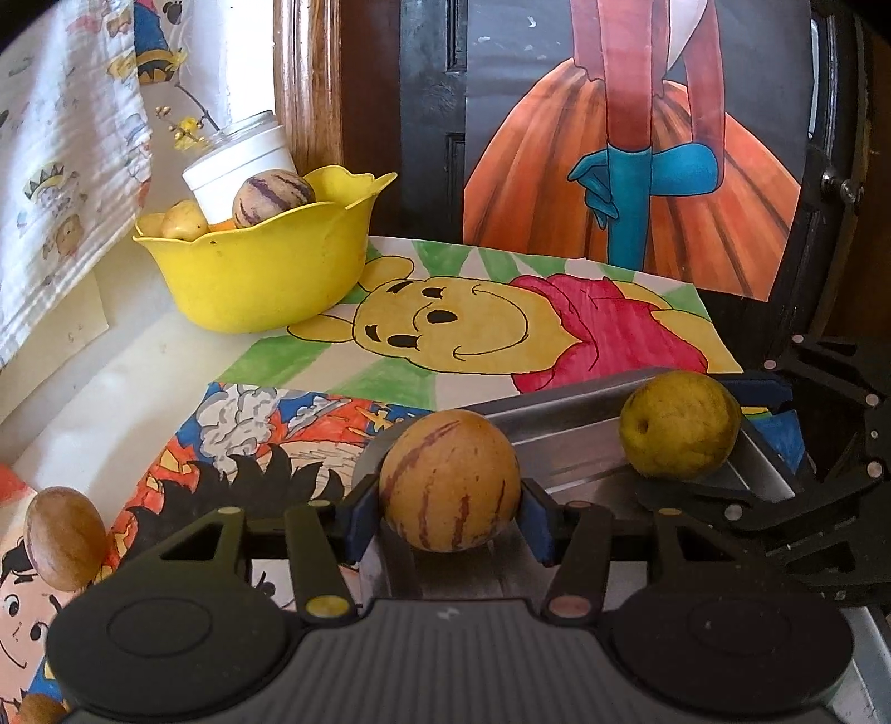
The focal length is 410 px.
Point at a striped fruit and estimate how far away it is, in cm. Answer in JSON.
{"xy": [450, 476], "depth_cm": 12.2}
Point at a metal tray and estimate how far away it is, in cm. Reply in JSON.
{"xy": [564, 433], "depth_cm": 20.6}
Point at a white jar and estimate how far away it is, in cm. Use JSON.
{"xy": [249, 147], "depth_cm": 21.4}
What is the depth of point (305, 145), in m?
0.36
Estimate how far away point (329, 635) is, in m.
0.05
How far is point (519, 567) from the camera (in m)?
0.15
